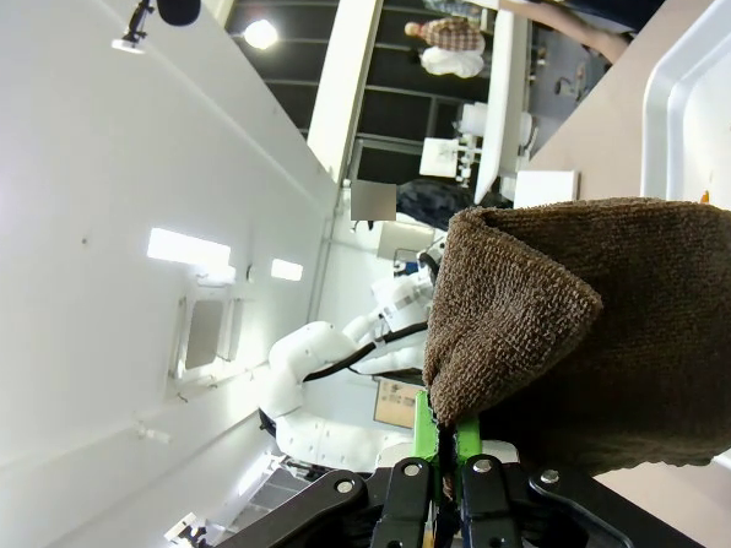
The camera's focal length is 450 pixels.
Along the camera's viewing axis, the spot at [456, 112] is 21 feet out.
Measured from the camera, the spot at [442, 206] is 9 feet away.
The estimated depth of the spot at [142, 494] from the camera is 8 feet.
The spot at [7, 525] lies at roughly 4 feet from the camera.
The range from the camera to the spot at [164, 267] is 8 feet.
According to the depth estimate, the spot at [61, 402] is 6 feet from the camera.
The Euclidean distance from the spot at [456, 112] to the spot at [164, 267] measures 17 feet.
